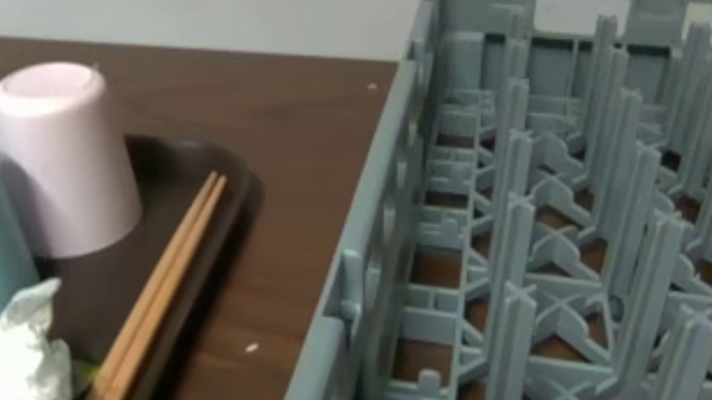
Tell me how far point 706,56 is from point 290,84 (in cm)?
28.9

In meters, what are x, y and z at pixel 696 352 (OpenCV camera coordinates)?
(0.103, 0.046, 0.231)

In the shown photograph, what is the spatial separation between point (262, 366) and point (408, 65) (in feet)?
0.478

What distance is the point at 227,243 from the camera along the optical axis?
0.405 meters

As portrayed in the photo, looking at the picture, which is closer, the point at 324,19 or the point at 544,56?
the point at 544,56

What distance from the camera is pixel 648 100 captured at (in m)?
0.495

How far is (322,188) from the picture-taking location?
45.3cm

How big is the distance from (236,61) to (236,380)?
13.71 inches

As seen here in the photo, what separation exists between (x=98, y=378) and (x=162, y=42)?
1.285 feet

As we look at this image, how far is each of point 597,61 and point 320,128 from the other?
0.609 ft

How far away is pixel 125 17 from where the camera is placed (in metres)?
0.629

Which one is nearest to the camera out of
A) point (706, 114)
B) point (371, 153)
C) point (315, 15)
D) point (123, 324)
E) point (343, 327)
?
point (343, 327)

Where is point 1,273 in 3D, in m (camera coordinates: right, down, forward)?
(-0.154, 0.032, 0.322)

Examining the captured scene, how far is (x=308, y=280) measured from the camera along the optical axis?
380mm

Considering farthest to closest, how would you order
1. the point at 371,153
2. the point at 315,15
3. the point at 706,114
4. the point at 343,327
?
the point at 315,15, the point at 706,114, the point at 371,153, the point at 343,327

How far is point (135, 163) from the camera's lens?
458 millimetres

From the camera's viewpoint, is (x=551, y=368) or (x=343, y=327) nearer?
(x=343, y=327)

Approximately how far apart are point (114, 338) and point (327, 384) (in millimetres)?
176

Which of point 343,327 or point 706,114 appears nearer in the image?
point 343,327

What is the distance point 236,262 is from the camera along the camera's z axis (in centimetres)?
39.2

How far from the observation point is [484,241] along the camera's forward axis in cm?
40.4

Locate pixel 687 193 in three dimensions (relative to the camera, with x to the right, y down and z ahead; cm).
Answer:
(19.5, -0.5, 44.8)

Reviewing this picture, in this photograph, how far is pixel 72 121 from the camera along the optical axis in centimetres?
35.1
